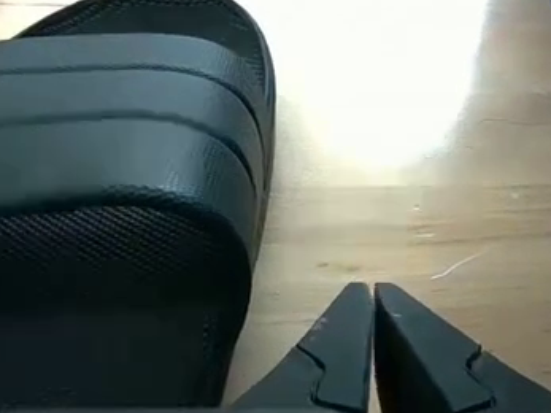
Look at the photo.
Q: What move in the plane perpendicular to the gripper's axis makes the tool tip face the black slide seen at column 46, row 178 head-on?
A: 59 mm to the left, 32 mm up
